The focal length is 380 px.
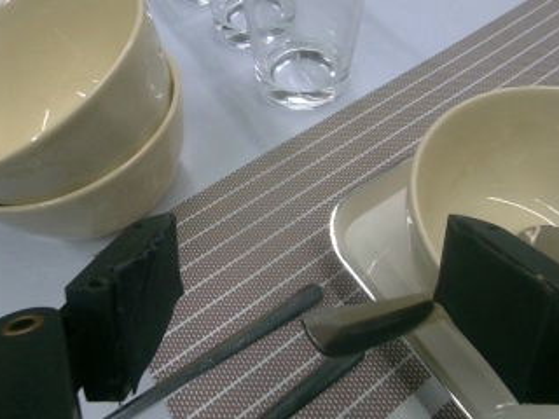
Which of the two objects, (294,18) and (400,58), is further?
(400,58)

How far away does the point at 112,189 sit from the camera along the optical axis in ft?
0.534

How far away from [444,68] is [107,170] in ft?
0.780

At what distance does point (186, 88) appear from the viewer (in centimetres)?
27.5

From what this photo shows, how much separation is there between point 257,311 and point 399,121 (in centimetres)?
15.3

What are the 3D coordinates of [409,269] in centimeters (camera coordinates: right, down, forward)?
(6.7, 3.1, 19.7)

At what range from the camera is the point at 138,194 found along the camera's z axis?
0.182 meters

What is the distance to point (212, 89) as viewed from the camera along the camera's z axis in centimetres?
27.3

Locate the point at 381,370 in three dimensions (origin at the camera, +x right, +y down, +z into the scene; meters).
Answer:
(0.047, 0.074, 0.173)

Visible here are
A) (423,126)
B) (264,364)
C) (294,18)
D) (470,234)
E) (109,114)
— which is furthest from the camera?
(423,126)

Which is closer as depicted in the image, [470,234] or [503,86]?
[470,234]

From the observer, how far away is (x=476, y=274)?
84 mm

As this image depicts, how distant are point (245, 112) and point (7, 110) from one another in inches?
5.38

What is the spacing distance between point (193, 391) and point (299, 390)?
0.048 metres

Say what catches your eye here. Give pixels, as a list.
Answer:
- spoon [393,320]

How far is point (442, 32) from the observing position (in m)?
0.294

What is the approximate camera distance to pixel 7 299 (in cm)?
19.7

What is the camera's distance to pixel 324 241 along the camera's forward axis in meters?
0.207
